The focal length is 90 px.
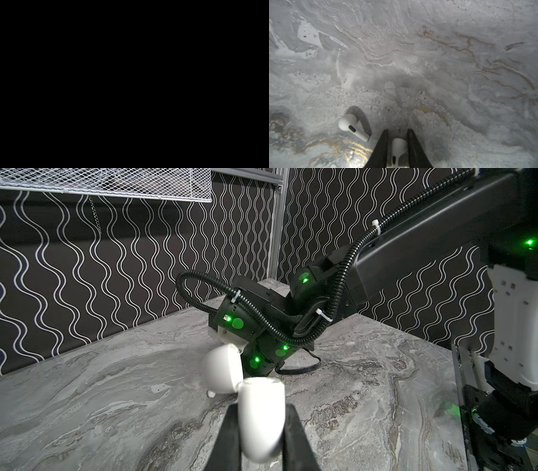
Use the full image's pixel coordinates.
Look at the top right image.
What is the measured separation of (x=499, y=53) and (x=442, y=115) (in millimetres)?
94

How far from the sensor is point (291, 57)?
0.105 metres

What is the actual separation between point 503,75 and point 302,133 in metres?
0.226

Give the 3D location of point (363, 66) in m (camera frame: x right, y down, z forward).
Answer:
(-0.040, -0.016, 0.105)

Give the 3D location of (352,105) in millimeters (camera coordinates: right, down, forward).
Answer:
(-49, 24, 101)

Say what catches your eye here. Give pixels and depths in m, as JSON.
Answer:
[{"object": "white earbud", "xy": [398, 146], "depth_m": 0.091}]

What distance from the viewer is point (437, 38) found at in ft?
0.355

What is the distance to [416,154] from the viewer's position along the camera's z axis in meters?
0.064

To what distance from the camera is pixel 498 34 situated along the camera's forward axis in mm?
109

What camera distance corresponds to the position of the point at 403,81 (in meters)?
0.104

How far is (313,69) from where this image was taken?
104 mm

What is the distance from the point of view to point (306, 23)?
10.8cm

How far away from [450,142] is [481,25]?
130 mm

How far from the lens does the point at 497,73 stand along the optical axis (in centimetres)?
10.5

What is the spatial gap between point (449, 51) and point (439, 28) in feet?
0.092
